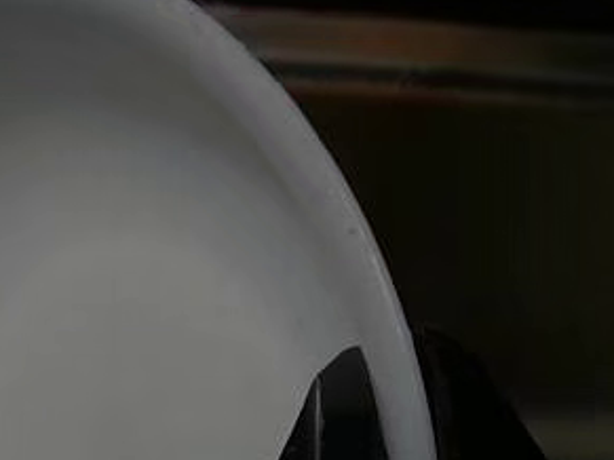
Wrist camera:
> What's the z-distance of pixel (x=541, y=72) from the camera? Answer in a sentence.
It's roughly 30.2 cm from the lens.
> Work out how far pixel (x=108, y=404) is from pixel (x=22, y=256). Answer in a sentence.
They're about 2.5 cm apart.
> Pixel (x=319, y=319) and pixel (x=363, y=17): which is further from the camera? Answer in a sentence.
Pixel (x=363, y=17) lies farther out.
> Work out how far pixel (x=22, y=256) is from the camera's viewpoint. Answer in a sentence.
It's roughly 12.7 cm from the lens.
